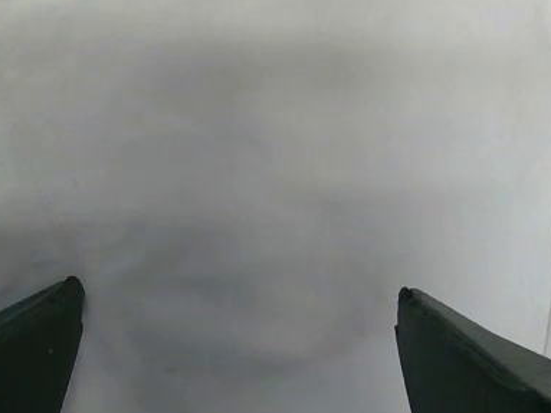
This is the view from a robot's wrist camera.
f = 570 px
Let me know whether the surface at 417,107 is farther from the camera than 40 cm. (Y/N) N.
Of the surface at 13,360 and the surface at 213,56, which sits deeper in the scene? The surface at 213,56.
Distance of the surface at 344,29 from the lens? Roughly 17.0 cm.
From the camera, how far is the surface at 123,33? 15.1 cm from the camera.
Straight-line distance, the surface at 13,360 to the surface at 123,33? approx 8.8 cm
Distance from camera to the surface at 121,259: does it exceed 20 cm? (Y/N) N.
Checking: how far is the surface at 215,74 from my camera right now? That's 16.1 cm.
